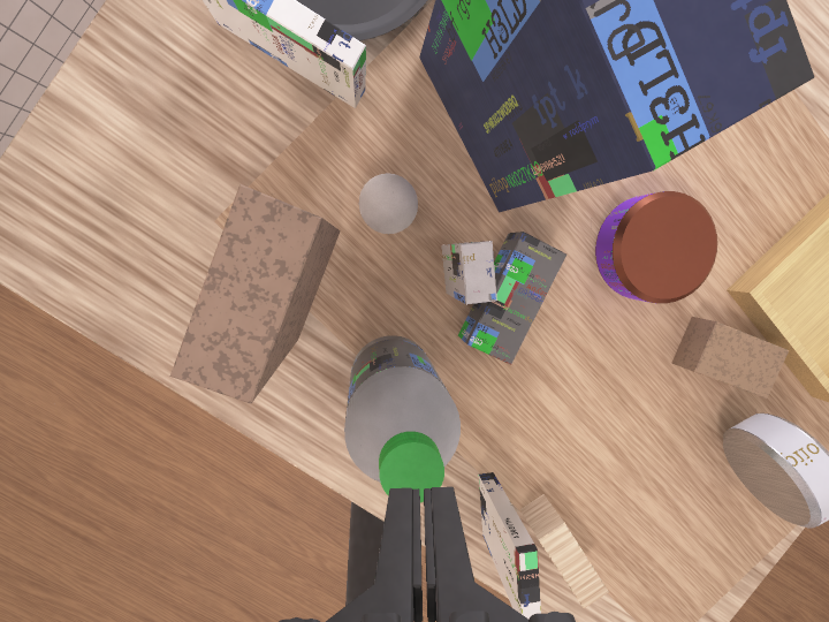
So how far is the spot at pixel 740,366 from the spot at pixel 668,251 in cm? 12
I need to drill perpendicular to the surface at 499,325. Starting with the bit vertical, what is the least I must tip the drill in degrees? 0
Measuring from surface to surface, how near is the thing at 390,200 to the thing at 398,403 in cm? 8
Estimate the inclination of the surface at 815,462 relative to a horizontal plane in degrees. 35
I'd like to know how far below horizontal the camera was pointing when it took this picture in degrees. 80
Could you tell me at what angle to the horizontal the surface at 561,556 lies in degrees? 0
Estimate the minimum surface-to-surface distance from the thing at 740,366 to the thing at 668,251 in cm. 3
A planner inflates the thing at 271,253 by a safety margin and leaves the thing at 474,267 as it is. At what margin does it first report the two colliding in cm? 8
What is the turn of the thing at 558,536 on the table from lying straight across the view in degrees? 57
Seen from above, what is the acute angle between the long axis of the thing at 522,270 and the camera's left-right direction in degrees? 64
